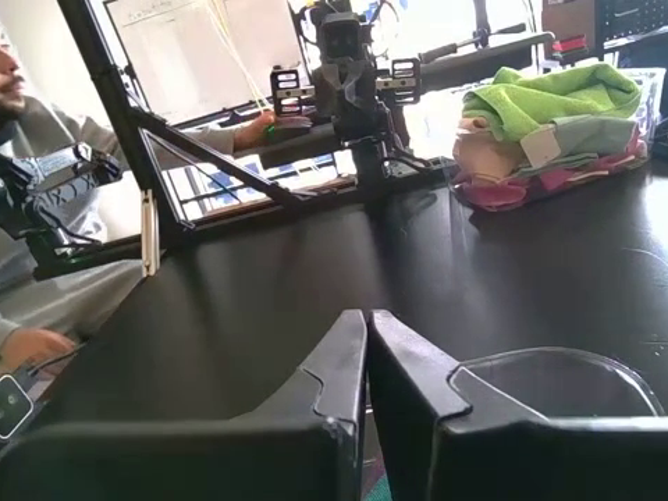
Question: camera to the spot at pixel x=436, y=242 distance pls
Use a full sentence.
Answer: The camera sees the spot at pixel x=436, y=242 at a depth of 53.0 centimetres.

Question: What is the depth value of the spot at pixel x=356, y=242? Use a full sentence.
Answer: The spot at pixel x=356, y=242 lies at roughly 59.2 centimetres from the camera.

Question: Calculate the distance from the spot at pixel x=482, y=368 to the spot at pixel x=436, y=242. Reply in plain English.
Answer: Straight-line distance, the spot at pixel x=482, y=368 to the spot at pixel x=436, y=242: 22.6 centimetres.

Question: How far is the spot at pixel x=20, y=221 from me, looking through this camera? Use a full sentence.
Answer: From the viewpoint of this photo, the spot at pixel x=20, y=221 is 76.8 centimetres away.

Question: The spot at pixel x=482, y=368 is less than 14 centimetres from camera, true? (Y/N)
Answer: N

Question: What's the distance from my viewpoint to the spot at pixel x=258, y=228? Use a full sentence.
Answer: The spot at pixel x=258, y=228 sits 75.3 centimetres from the camera.

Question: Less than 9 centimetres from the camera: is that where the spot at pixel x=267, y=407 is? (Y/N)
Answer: Y

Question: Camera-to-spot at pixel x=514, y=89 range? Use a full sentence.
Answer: In camera coordinates, the spot at pixel x=514, y=89 has a depth of 55.6 centimetres.

